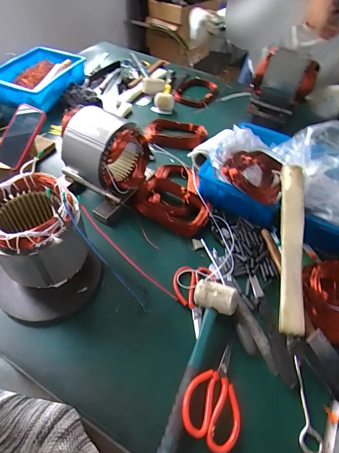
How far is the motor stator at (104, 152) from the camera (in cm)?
66.3
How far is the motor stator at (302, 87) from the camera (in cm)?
102.2
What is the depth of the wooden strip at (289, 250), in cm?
58.2
